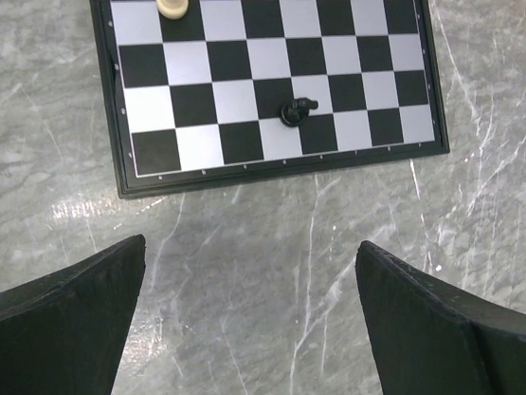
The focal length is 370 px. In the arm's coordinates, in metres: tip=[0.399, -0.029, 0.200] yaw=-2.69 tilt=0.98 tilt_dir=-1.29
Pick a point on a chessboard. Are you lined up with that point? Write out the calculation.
Chessboard: pixel (199, 85)
Where the gripper would land if lowered vertically: (205, 238)
Error right in the picture ≈ -0.010 m
Error up in the picture ≈ 0.127 m
Picture right, in the arm's axes = (cos(yaw), sin(yaw)) = (cos(-2.69), sin(-2.69)) = (-0.900, -0.436)
Picture up, in the arm's axes = (-sin(yaw), cos(yaw)) = (0.436, -0.900)
Move = error right × picture right + error up × picture up = -0.010 × (-0.900, -0.436) + 0.127 × (0.436, -0.900) = (0.064, -0.110) m
Goal = tip + move = (0.399, -0.029) + (0.064, -0.110) = (0.463, -0.139) m
Distance to move = √(0.064² + (-0.110)²) = 0.127 m
Lined up (within 0.02 m)? 0.127 ≥ 0.02, so no
